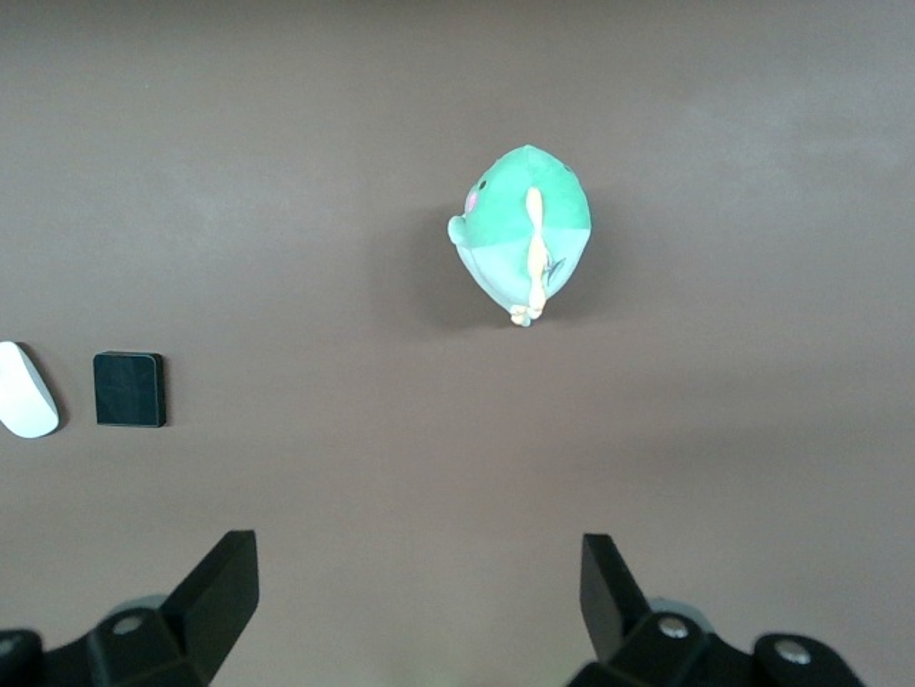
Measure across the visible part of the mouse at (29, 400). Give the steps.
Real size ≈ 9.2 cm
Edges: (29, 358), (29, 437)
Apparent size = 437 − 358 = 79 px
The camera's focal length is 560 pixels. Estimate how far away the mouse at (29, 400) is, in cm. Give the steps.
Depth = focal length × real size ÷ apparent size = 560 × 9.2 ÷ 79 = 65.2 cm
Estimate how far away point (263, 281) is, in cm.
61.5
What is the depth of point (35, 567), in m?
0.67
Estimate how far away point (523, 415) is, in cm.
62.8
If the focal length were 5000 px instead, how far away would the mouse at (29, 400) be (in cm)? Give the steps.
Depth = focal length × real size ÷ apparent size = 5000 × 9.2 ÷ 79 = 582.3 cm
